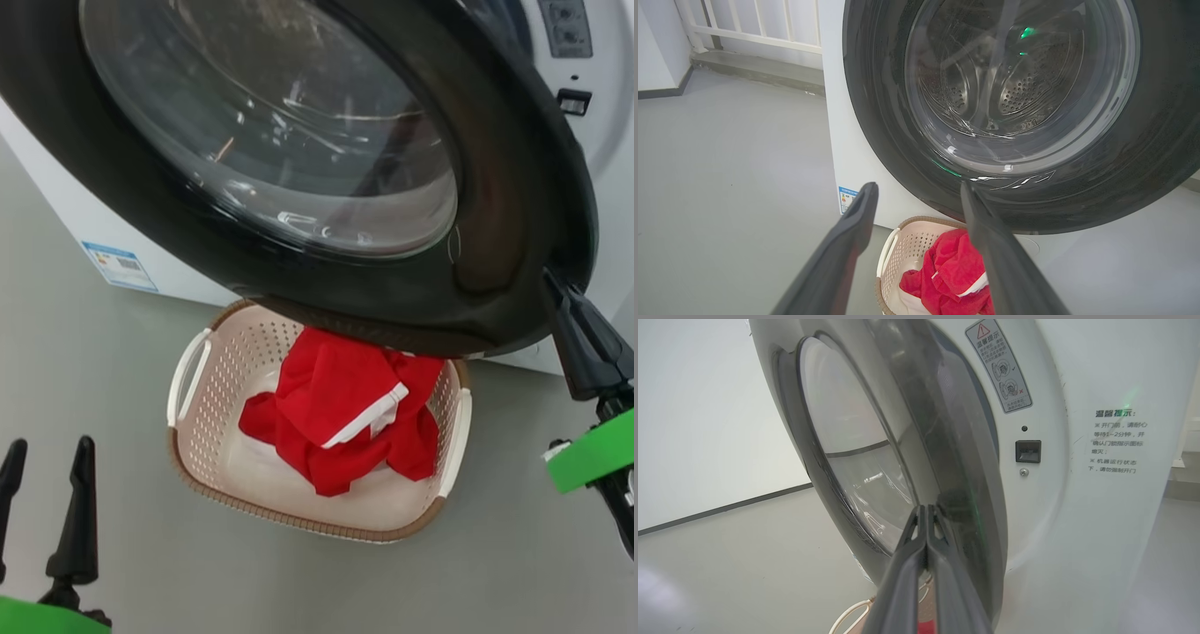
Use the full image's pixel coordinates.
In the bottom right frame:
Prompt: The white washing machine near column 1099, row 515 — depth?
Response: Relative to the camera, the white washing machine near column 1099, row 515 sits at a depth of 176 mm.

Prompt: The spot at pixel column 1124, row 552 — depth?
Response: Relative to the camera, the spot at pixel column 1124, row 552 sits at a depth of 175 mm.

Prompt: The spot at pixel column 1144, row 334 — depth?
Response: Relative to the camera, the spot at pixel column 1144, row 334 sits at a depth of 117 mm.

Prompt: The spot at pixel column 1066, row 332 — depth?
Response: Relative to the camera, the spot at pixel column 1066, row 332 sits at a depth of 141 mm.

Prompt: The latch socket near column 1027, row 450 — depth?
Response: Relative to the camera, the latch socket near column 1027, row 450 sits at a depth of 208 mm.

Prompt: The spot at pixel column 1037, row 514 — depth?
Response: Relative to the camera, the spot at pixel column 1037, row 514 sits at a depth of 228 mm.

